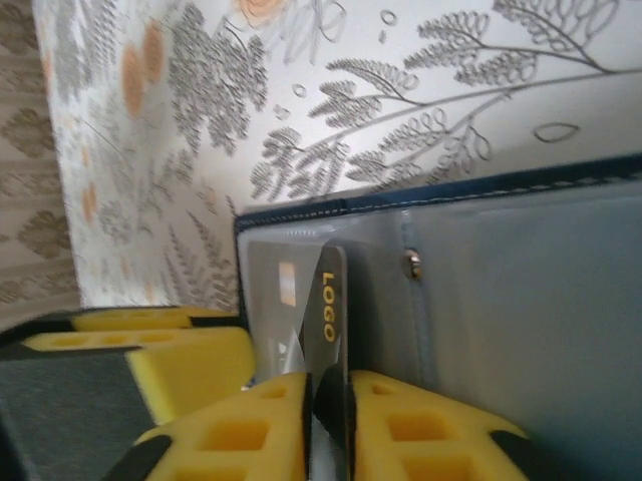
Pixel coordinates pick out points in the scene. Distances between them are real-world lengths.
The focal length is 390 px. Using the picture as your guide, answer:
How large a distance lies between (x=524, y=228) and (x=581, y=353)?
0.02m

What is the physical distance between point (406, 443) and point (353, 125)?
0.07m

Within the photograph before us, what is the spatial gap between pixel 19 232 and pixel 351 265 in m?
0.60

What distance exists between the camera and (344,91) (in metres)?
0.10

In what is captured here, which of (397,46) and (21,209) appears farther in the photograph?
(21,209)

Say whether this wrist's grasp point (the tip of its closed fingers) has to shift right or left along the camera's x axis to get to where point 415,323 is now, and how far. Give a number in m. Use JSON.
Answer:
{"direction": "right", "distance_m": 0.018}

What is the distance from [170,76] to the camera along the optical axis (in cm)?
18.3

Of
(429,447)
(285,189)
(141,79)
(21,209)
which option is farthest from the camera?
(21,209)

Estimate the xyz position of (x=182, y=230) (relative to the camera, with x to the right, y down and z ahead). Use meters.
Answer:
(-0.072, -0.005, 0.198)

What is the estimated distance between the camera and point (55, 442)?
0.307 ft

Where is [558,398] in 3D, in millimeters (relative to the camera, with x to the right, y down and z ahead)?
(39, 26, 64)

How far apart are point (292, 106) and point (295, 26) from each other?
0.071 ft

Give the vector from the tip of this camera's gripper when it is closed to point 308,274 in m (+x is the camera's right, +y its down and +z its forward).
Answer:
(-0.005, -0.026, 0.013)

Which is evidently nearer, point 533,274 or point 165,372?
point 533,274

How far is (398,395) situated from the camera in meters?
0.07

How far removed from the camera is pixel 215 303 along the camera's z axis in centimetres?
17.9

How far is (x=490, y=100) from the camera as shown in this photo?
0.233 ft

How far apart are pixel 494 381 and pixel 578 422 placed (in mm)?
14

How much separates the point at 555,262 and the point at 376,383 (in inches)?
1.65

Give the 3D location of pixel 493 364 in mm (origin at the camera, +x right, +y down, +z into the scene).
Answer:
(31, 23, 72)

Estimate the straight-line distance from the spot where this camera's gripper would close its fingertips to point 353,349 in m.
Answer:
0.01

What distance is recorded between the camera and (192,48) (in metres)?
0.16

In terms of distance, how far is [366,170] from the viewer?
96mm

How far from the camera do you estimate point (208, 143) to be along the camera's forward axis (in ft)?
0.53

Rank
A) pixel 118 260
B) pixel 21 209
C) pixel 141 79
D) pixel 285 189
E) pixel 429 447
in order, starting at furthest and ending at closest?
pixel 21 209
pixel 118 260
pixel 141 79
pixel 285 189
pixel 429 447

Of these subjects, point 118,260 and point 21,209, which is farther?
point 21,209

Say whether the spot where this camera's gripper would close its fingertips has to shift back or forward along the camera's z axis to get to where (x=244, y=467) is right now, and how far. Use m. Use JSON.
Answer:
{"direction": "back", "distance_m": 0.036}
